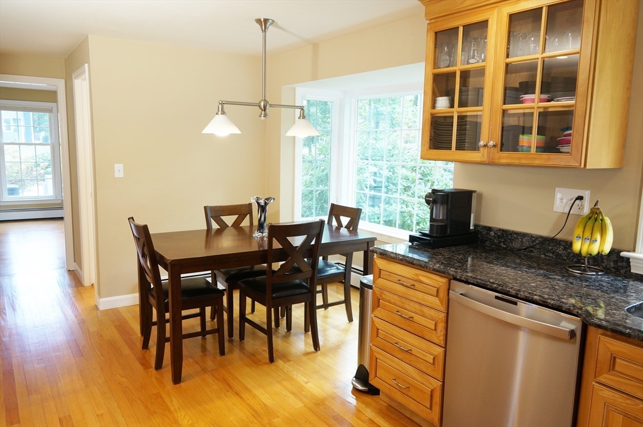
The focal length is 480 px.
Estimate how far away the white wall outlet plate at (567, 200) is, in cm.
226.4
